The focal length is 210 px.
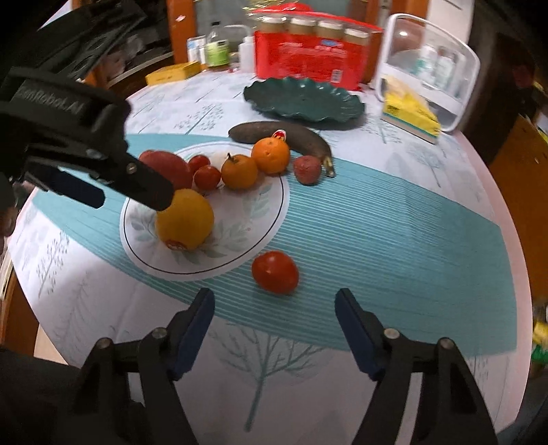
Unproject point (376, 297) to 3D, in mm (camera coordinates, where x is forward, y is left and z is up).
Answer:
(164, -90, -55)

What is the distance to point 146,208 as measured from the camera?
0.687 ft

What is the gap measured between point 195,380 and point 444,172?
45.6 centimetres

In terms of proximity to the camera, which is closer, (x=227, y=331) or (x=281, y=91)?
(x=227, y=331)

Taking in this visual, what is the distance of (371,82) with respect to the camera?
48.4cm

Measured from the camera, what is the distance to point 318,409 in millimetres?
115

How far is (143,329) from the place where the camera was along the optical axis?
0.464 feet

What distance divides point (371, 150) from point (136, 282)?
1.159 feet

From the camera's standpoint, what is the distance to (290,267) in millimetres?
153

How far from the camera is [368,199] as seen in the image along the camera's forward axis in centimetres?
22.5

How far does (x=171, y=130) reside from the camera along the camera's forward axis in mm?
303

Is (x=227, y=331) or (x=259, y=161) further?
(x=259, y=161)

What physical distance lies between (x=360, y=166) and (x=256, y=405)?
29.0 centimetres

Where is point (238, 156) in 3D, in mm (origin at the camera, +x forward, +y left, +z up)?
(205, 38, 82)

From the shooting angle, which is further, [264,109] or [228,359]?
[264,109]

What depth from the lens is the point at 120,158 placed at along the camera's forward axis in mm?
64

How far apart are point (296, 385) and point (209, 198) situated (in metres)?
0.20

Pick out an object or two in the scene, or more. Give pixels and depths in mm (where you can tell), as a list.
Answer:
- loose red tomato [274,271]: 150 mm
- white storage box [431,68]
- yellow box [173,72]: 475 mm
- empty dark green plate [303,99]: 357 mm
